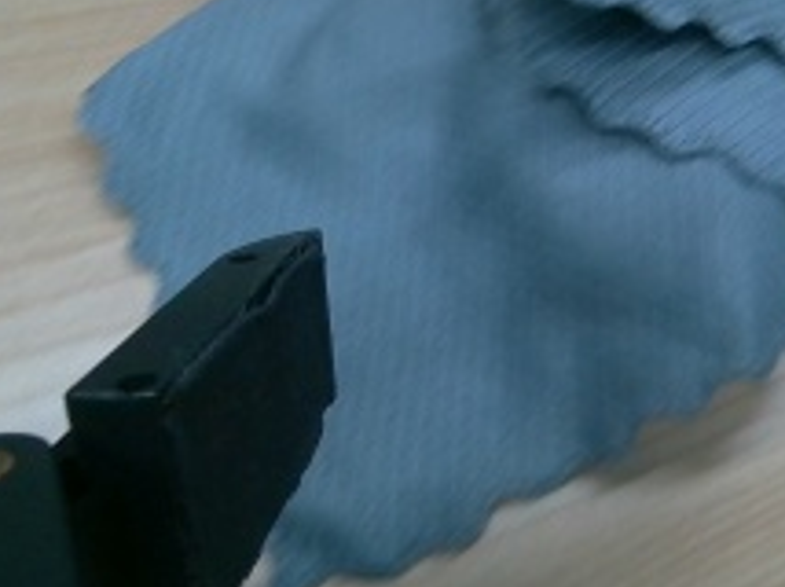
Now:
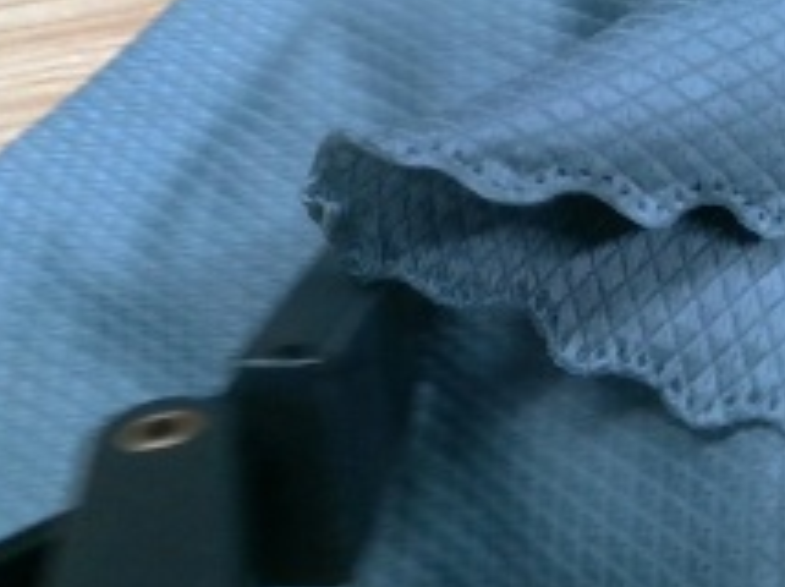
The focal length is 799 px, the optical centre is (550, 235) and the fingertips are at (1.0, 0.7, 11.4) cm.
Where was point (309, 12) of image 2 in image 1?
out of view
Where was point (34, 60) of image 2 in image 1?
out of view
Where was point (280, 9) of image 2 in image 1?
out of view
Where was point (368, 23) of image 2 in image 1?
out of view
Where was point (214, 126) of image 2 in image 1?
[329, 8]
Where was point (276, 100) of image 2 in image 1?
out of view
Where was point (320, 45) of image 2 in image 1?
out of view
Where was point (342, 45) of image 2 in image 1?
out of view
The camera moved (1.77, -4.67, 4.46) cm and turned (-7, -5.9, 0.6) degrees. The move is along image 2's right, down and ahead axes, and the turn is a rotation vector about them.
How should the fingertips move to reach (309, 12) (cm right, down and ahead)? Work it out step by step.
Same point in image 1: out of view, so can't triangulate
Depth by eye ≈ 11.1 cm
Right of the camera = (x - centre x) × depth / focal length = (309 - 550) × 11.1 / 799 = -3.3 cm
Down from the camera = (y - centre y) × depth / focal length = (12 - 235) × 11.1 / 799 = -3.1 cm
Offset = (right, down, depth) - fingertips = (-3.3, -3.1, 11.1) - (1.0, 0.7, 11.4) = (-4.3, -3.8, -0.3) cm
Between the fingers? no
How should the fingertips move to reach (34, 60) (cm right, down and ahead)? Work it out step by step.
Same point in image 1: out of view, so can't triangulate
Depth by eye ≈ 13.0 cm
Right of the camera = (x - centre x) × depth / focal length = (34 - 550) × 13.0 / 799 = -8.4 cm
Down from the camera = (y - centre y) × depth / focal length = (60 - 235) × 13.0 / 799 = -2.8 cm
Offset = (right, down, depth) - fingertips = (-8.4, -2.8, 13.0) - (1.0, 0.7, 11.4) = (-9.4, -3.5, 1.6) cm
Between the fingers? no
